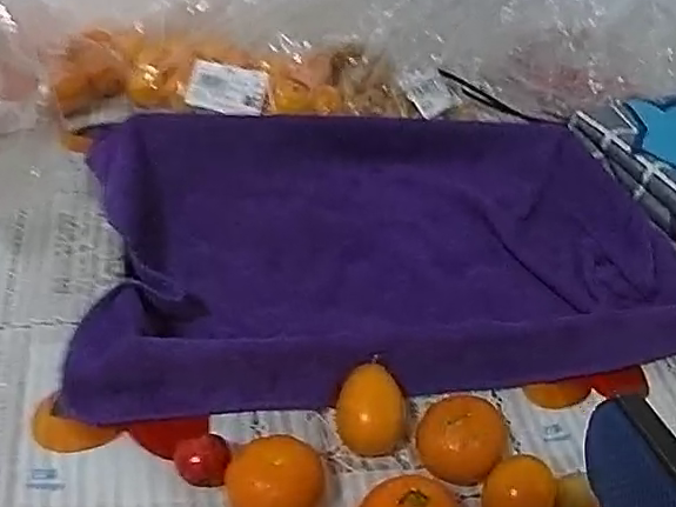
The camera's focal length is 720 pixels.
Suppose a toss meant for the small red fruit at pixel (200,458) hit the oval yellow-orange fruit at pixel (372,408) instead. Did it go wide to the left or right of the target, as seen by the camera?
Right
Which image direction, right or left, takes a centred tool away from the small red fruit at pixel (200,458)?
Right
